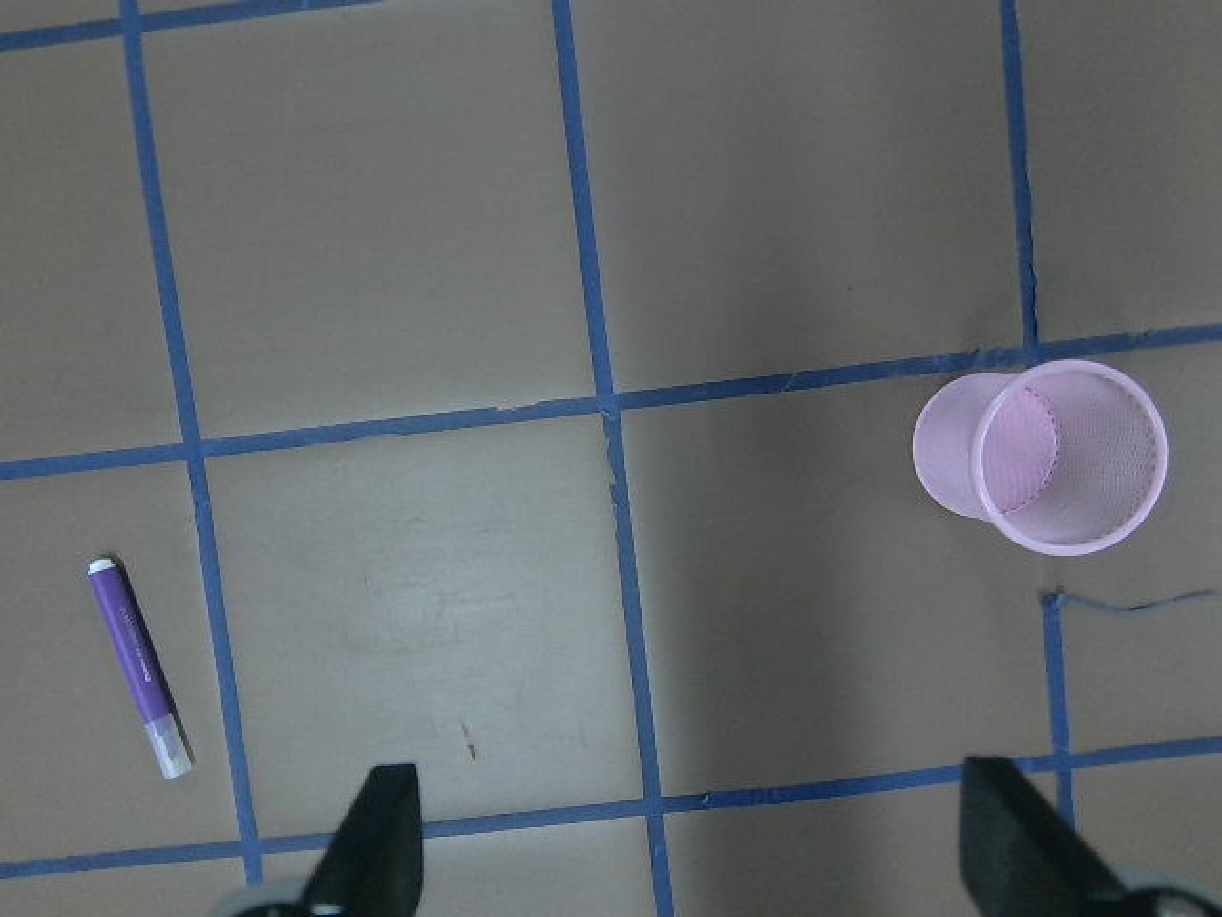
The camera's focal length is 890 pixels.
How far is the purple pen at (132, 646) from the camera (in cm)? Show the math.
Physical size ≈ 13.5 cm
Edge pixels: (99, 558), (181, 772)
Size in pixels = √((181 − 99)² + (772 − 558)²) = 229 px
Distance from the camera = focal length × physical size / size in pixels = 890 × 13.5 / 229 = 52.5 cm
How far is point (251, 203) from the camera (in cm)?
49.9
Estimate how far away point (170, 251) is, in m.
0.502
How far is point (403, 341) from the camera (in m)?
0.505
